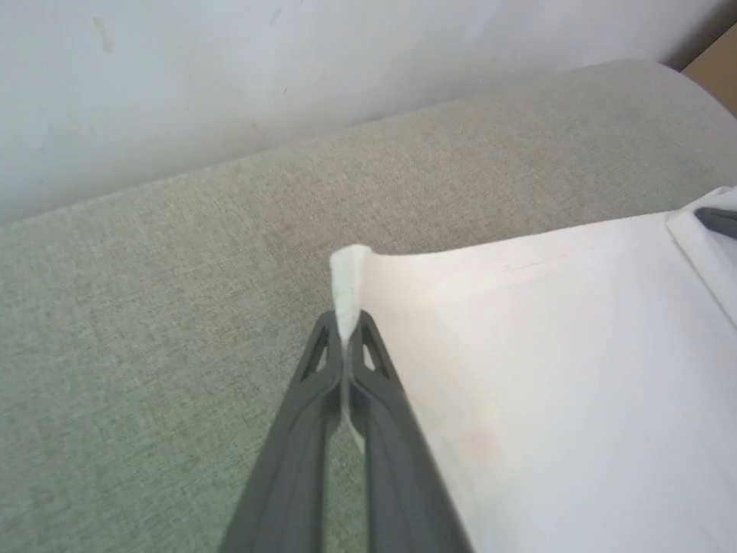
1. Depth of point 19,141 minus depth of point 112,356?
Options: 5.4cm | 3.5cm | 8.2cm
8.2cm
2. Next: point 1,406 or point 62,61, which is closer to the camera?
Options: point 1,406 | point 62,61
point 1,406
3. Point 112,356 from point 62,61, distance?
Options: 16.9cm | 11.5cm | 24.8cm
16.9cm
